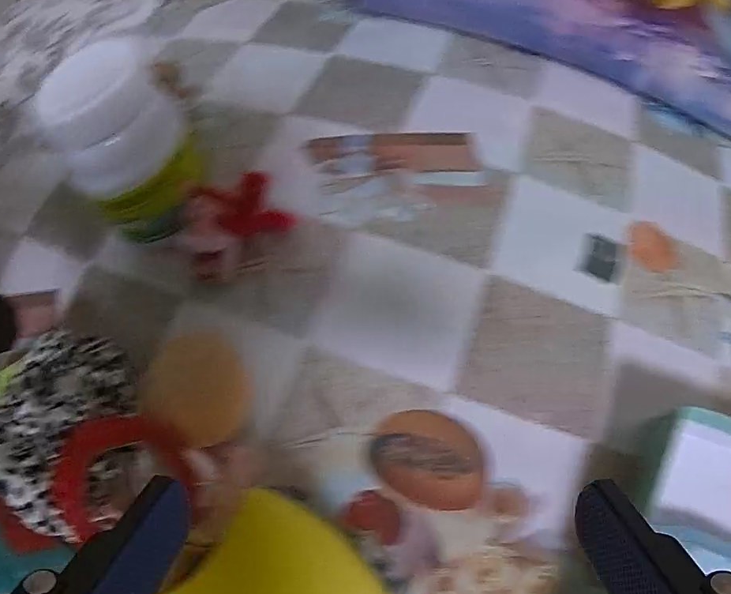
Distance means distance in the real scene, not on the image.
Work out how far the spot at <594, 468> is from the spot at <586, 55>.
9.9 in
Work out how far the spot at <406, 373> is from the spot at <562, 551>.
4.0 in
Work out how far the spot at <145, 358> is from the spot at <440, 35>.
10.6 in
Which is the more distant of the spot at <145, 358> and the spot at <594, 468>?
the spot at <145, 358>
In this image, is the spot at <406, 373> over 10 in away from the camera? True or false?
false
